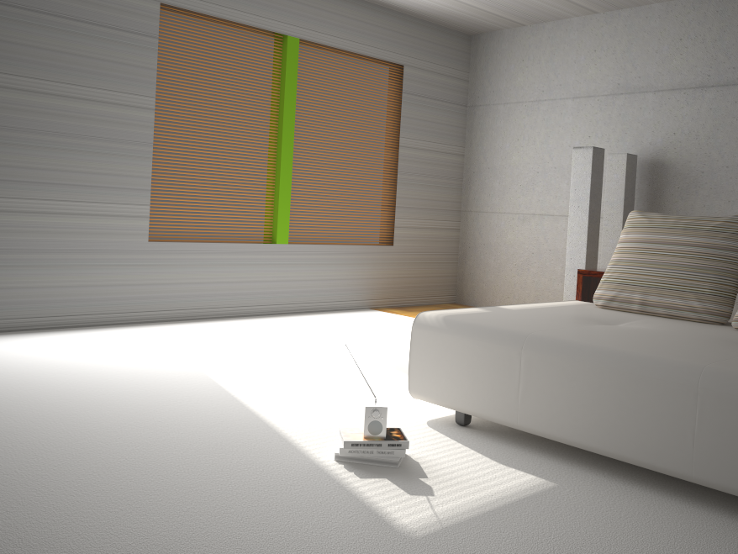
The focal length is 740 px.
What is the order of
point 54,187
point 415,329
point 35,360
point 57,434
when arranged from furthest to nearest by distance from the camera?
point 54,187
point 35,360
point 415,329
point 57,434

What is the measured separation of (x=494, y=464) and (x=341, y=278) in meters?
4.55

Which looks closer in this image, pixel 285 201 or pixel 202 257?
pixel 202 257

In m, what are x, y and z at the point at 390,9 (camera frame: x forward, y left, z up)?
(7.59, -0.22, 2.78)

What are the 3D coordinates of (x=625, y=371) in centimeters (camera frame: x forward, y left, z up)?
(290, -100, -37)

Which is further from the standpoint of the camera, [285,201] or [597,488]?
[285,201]

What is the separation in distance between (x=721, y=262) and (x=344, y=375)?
7.40 ft

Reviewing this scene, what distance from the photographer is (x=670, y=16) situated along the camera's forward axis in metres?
6.75

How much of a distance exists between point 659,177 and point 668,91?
809 mm

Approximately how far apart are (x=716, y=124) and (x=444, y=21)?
307cm

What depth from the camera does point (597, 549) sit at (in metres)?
2.35

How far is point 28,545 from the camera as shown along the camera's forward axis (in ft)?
7.20

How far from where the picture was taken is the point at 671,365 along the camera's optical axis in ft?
9.16

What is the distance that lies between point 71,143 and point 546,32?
4933 mm

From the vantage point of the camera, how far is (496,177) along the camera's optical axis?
827 cm

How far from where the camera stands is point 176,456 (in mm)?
3004

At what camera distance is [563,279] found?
767cm

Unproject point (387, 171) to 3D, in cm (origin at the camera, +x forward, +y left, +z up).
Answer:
(789, -19, 112)

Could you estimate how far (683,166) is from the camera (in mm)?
6703

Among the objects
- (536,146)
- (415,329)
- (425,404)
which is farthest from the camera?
(536,146)

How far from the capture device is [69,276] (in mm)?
5668

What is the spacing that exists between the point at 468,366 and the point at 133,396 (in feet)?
5.64

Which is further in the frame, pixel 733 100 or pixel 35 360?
pixel 733 100
